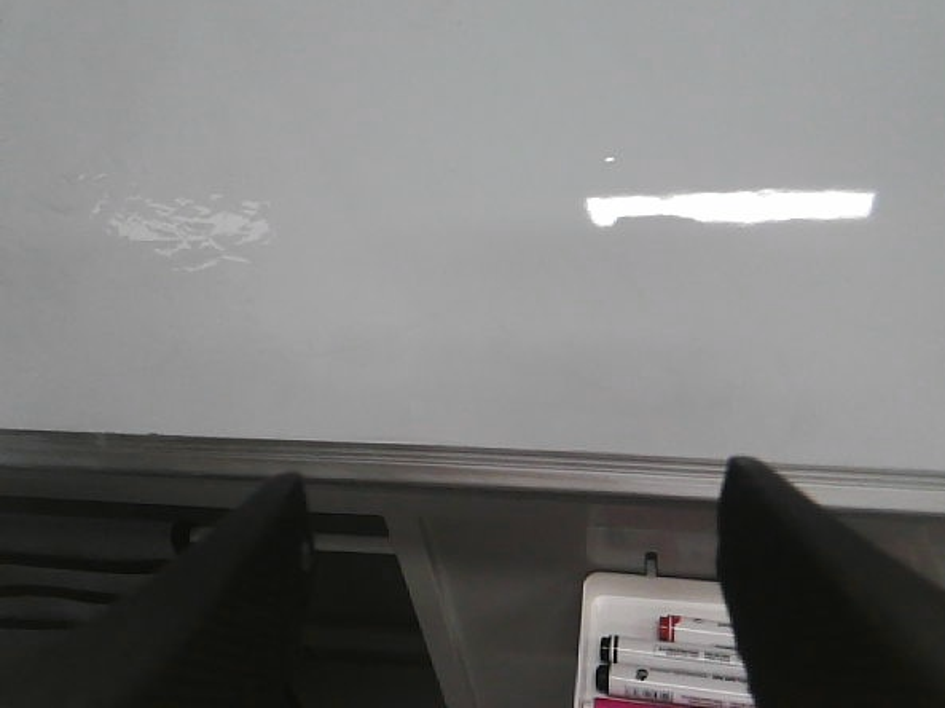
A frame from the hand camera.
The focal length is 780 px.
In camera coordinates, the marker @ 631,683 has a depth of 42 cm.
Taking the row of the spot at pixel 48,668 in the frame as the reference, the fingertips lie above it.
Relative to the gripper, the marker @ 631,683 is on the right.
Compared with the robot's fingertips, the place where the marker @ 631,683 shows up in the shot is lower.
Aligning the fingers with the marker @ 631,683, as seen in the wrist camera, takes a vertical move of 27 cm down.
